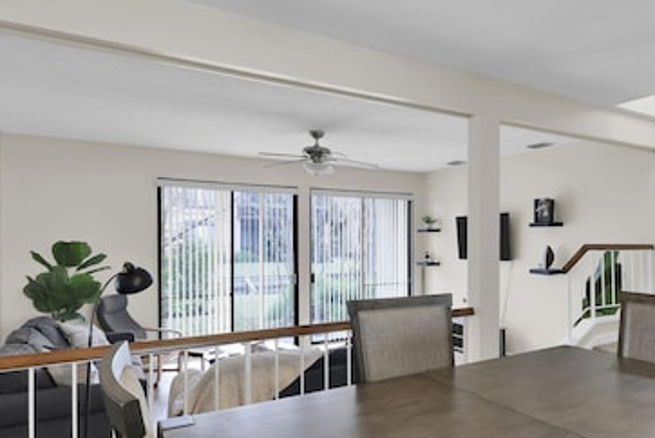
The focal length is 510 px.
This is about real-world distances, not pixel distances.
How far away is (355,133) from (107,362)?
13.5 ft

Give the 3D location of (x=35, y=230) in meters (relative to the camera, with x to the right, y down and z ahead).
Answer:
(-2.80, 0.12, 5.62)

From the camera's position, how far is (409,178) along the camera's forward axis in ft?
24.6

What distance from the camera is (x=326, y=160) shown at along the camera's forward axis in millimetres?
4839

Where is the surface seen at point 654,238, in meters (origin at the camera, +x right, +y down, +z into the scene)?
(2.89, 0.17, 4.05)

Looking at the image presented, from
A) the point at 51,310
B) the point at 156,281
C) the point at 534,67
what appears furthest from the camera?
the point at 156,281

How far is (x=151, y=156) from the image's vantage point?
240 inches

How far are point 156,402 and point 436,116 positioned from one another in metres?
3.49

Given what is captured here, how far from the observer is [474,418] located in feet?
4.61

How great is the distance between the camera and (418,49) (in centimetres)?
277

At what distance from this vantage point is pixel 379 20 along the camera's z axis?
2.45 m

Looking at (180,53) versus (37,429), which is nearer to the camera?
(180,53)

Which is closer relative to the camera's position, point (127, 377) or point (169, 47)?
point (127, 377)

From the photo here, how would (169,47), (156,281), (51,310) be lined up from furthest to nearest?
(156,281) > (51,310) > (169,47)

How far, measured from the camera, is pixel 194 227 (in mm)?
6336

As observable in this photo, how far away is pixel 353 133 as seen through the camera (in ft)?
16.3

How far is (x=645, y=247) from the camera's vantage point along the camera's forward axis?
3947mm

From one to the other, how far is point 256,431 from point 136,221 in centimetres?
496

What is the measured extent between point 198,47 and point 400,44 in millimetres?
1024

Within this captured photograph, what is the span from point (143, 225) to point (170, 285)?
0.74m

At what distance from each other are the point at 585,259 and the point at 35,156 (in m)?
5.50

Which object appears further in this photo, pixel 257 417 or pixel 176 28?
pixel 176 28

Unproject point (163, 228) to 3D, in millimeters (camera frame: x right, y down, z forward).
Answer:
(-1774, 114, 6163)
